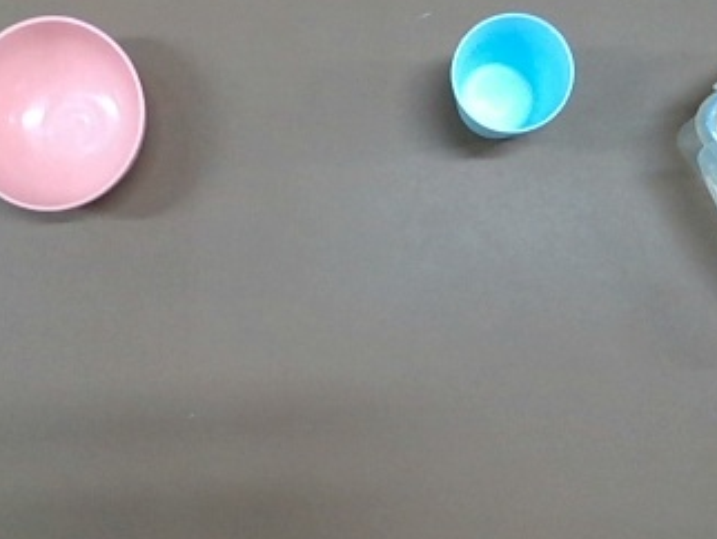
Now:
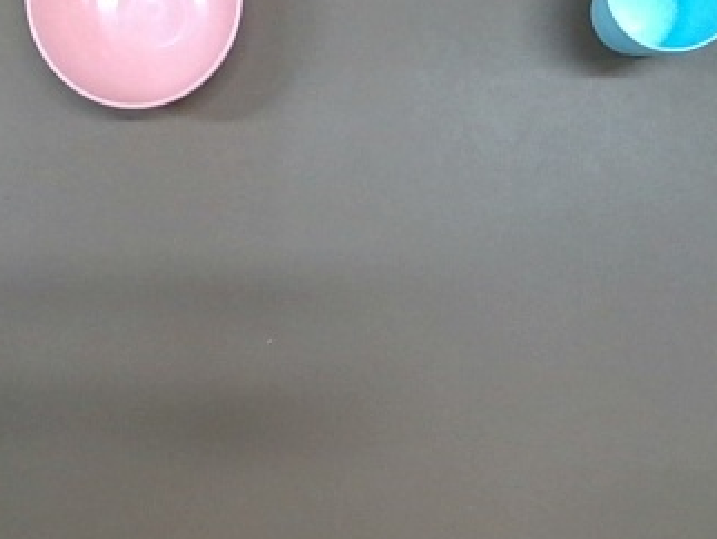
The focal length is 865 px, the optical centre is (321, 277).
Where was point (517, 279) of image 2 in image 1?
[412, 345]
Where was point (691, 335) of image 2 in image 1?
[575, 386]
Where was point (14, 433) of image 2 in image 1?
out of view
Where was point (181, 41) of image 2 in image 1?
[98, 150]
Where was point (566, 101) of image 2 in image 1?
[443, 182]
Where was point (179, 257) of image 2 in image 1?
[105, 343]
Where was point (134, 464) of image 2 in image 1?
out of view
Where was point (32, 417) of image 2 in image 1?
out of view
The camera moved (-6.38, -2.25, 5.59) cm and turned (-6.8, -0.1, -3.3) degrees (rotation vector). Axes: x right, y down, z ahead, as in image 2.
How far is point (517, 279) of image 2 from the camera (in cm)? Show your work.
Same point in image 1: (412, 345)
Lens distortion: small
With the camera's turn undone = (412, 345) rotated by (6.8, 0.1, 3.3) degrees = (412, 247)
Parallax in x = 412 - 517 = -105 px
Pixels from centre = 412 - 321 = 91 px
Depth = (focal length * move right - pixels from centre * move ahead) / parallax = (865 * (-6.38) - 91 * 5.59) / (-105) = (-5518.7 - 508.69) / (-105) = -6027.39 / (-105) = 57.4 cm
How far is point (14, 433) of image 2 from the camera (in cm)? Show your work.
Same point in image 1: out of view, so can't triangulate
Estimated depth ~ 60.9 cm
